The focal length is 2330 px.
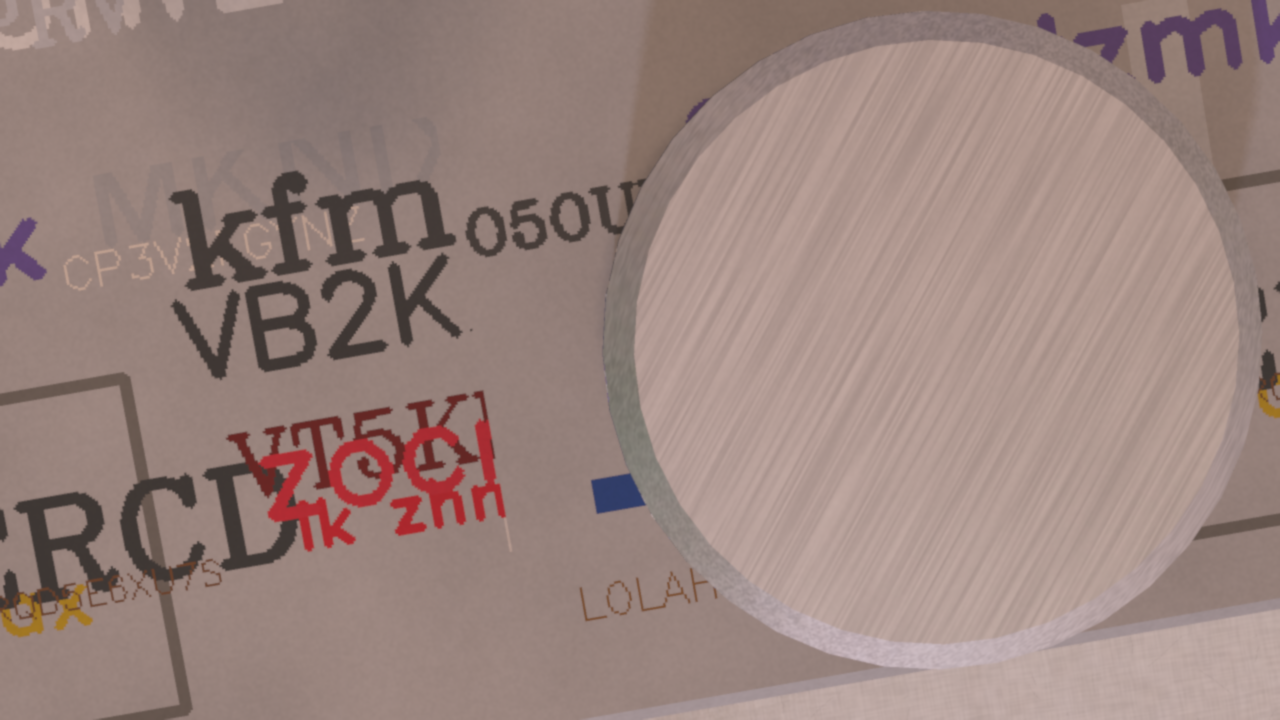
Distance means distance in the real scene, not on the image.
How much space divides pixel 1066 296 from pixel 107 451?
5.37 inches

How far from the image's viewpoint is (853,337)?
0.971 ft

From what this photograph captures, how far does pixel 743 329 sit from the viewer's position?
0.296 meters

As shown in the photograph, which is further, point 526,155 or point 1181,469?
point 526,155

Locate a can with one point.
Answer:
(932,340)

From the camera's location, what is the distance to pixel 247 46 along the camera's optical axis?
1.077ft

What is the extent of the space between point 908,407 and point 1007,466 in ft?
0.048

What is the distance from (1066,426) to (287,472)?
11.1cm

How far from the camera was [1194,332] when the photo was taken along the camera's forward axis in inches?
11.65

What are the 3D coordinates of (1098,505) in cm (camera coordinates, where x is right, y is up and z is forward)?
(5.9, -1.9, 29.7)

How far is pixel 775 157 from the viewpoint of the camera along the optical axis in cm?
29.4

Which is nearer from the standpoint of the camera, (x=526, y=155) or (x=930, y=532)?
(x=930, y=532)

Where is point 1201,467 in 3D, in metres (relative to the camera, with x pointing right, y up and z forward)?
(0.072, -0.014, 0.297)

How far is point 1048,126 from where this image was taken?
0.966ft

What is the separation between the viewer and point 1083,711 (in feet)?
3.502

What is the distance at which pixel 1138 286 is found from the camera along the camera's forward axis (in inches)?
11.64

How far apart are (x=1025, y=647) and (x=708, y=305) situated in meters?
0.061
